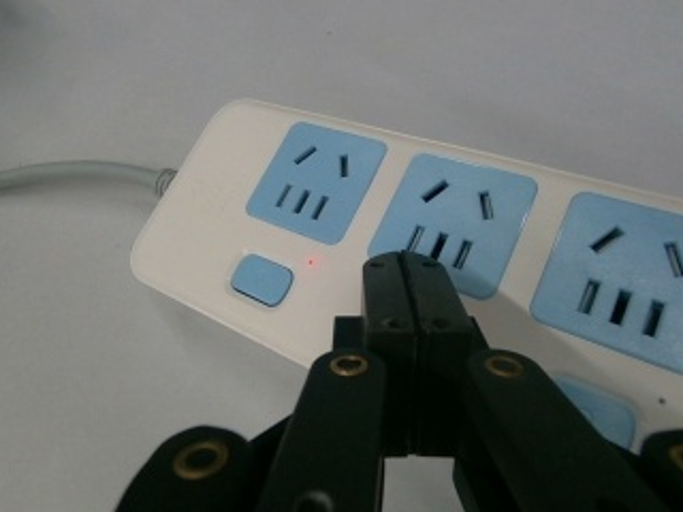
Q: does the small red light sit further than 7 cm away from the lens
Write 1 for yes and 0 for no.
A: 1
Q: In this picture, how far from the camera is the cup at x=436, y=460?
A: I can't spot any cup.
Q: Work out how far the blue switch button at x=265, y=280 is from the camera's viewpoint.
A: It's about 12.7 cm away.
